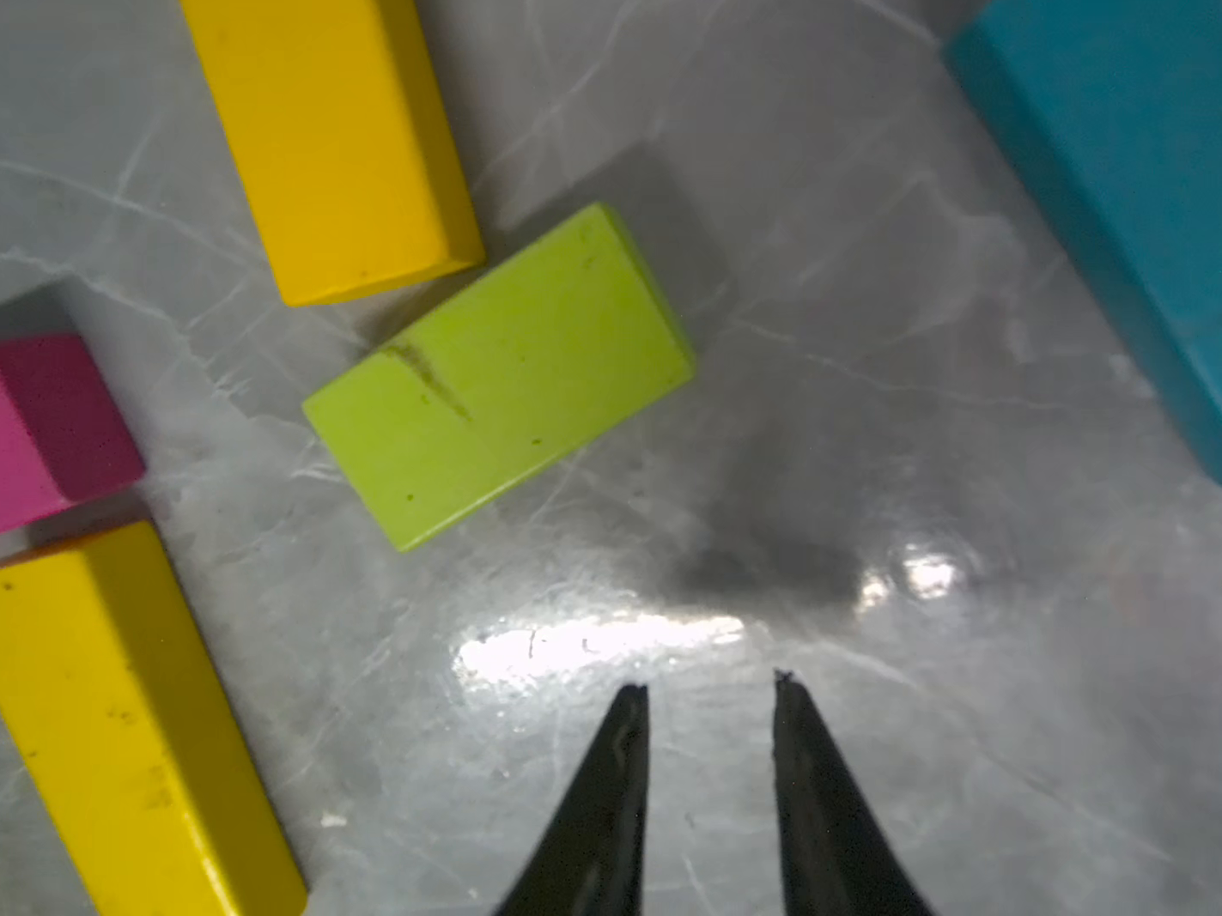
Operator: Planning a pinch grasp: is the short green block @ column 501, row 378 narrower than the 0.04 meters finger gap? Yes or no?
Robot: yes
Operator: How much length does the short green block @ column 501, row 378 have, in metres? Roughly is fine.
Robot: roughly 0.06 meters
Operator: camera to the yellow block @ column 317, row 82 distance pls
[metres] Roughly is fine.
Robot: roughly 0.09 meters
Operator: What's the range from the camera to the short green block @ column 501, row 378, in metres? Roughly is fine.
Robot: roughly 0.09 meters
